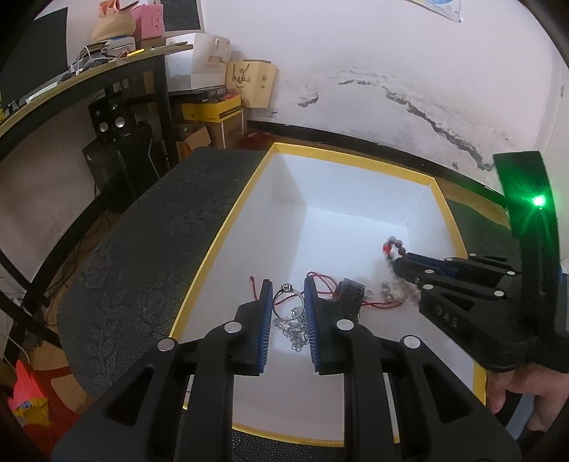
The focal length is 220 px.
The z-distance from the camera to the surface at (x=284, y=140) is 152 cm.
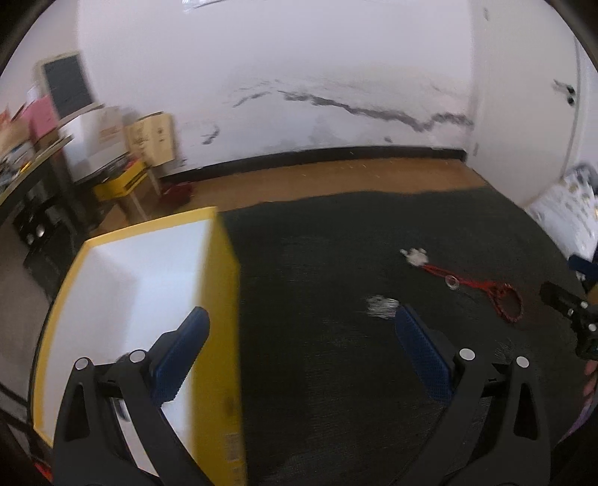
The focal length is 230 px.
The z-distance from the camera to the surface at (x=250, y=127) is 133 cm.
